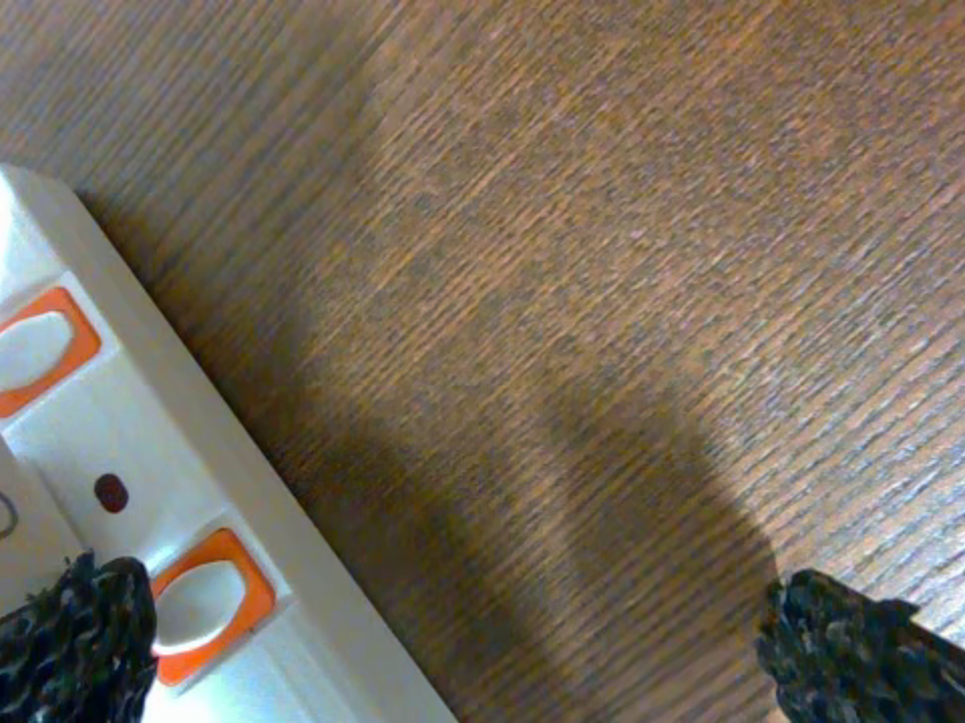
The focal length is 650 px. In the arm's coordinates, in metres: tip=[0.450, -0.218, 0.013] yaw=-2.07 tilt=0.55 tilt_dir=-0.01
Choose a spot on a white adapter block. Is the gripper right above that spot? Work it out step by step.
White adapter block: at (3, 328)
Spot straight below the gripper: (504, 564)
Offset right in the picture ≈ -0.086 m
Offset up in the picture ≈ 0.040 m
Picture right, in the arm's axes = (cos(yaw), sin(yaw)) = (cos(-2.07), sin(-2.07)) = (-0.479, -0.878)
Picture up, in the arm's axes = (-sin(yaw), cos(yaw)) = (0.878, -0.479)
Move = offset right · picture right + offset up · picture up = -0.086 · (-0.479, -0.878) + 0.040 · (0.878, -0.479) = (0.076, 0.056) m
Goal = tip + move = (0.450, -0.218) + (0.076, 0.056) = (0.526, -0.162) m
Distance to move = √(0.076² + 0.056²) = 0.094 m
Lined up (within 0.02 m)? 0.094 ≥ 0.02, so no
